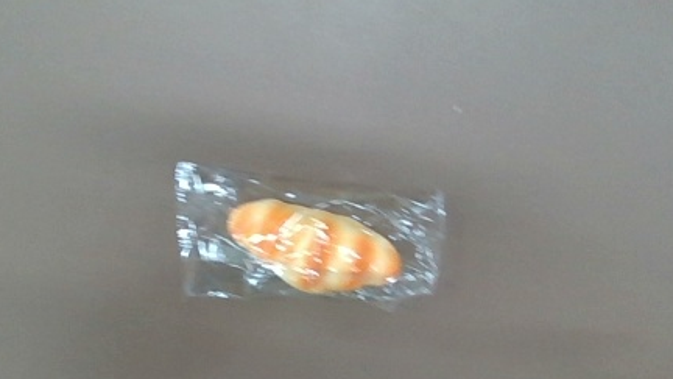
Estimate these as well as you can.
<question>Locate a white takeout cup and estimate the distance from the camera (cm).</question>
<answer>The camera can't see the white takeout cup from here.</answer>
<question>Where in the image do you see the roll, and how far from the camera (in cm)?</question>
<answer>(312, 245), 43.3 cm</answer>
